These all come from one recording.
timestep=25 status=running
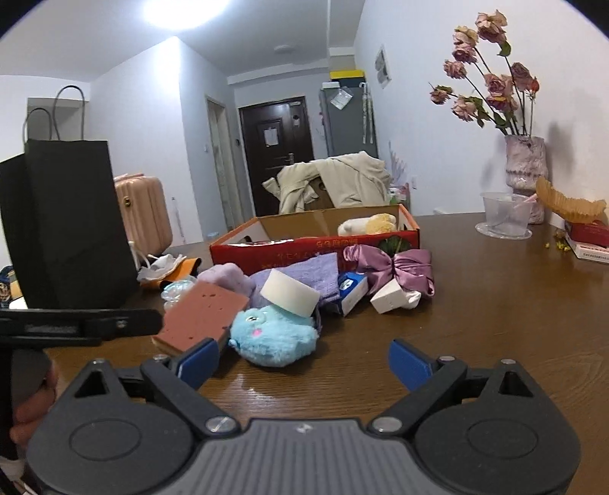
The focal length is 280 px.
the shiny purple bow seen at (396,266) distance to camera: 33.8cm.
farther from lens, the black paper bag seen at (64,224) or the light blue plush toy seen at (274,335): The black paper bag.
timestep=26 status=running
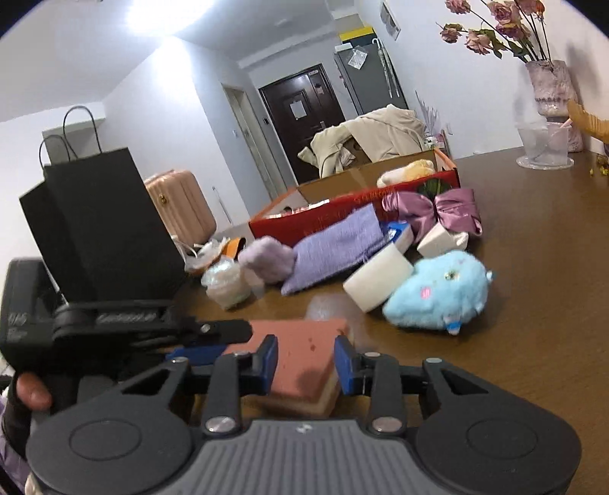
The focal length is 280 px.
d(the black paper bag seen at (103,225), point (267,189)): 349.8cm.
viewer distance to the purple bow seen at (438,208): 29.3cm.
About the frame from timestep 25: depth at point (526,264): 37.6cm.
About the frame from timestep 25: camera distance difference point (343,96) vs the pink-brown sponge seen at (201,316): 240.5cm.
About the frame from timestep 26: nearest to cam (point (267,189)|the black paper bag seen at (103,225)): The black paper bag seen at (103,225).
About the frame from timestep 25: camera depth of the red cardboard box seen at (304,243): 41.1cm.
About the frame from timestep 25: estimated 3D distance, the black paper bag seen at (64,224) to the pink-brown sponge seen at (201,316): 29.1cm.
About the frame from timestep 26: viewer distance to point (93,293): 35.3cm.
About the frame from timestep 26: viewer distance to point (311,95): 406.7cm.
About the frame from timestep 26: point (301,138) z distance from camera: 448.1cm.
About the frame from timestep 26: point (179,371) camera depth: 8.2cm.
